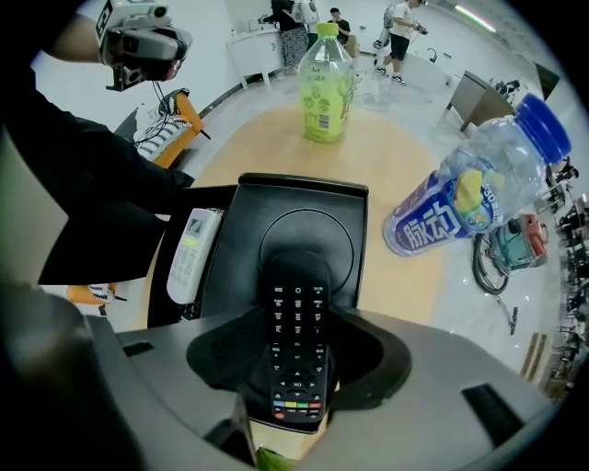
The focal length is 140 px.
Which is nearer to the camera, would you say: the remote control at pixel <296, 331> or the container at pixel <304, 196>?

the remote control

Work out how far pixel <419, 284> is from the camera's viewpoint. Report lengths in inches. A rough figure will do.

around 6 in

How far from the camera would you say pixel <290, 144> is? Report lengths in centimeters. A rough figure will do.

around 26 cm

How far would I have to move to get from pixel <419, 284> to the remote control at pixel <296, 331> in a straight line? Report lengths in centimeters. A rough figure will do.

around 19 cm

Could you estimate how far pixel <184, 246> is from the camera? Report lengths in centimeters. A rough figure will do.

around 16 cm

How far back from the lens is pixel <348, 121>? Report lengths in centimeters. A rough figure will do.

around 26 cm

